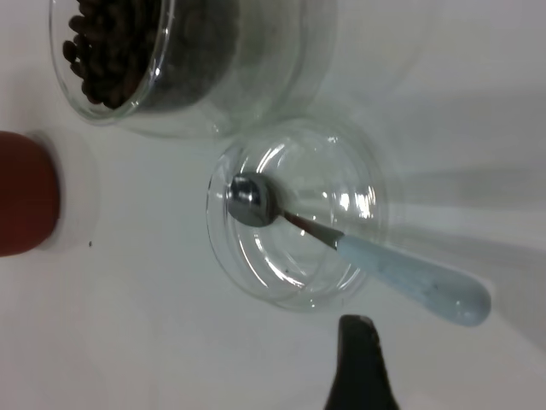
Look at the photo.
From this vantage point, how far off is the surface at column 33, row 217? 37.1 cm
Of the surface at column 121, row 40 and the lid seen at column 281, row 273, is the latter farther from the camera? yes
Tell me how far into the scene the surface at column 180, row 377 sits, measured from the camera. 30.4 cm
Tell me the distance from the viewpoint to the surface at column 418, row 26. 19.4 cm
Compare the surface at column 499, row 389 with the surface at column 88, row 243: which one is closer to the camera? the surface at column 499, row 389
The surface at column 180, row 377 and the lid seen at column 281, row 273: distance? 10.6 cm
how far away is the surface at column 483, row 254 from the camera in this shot 18.3 cm
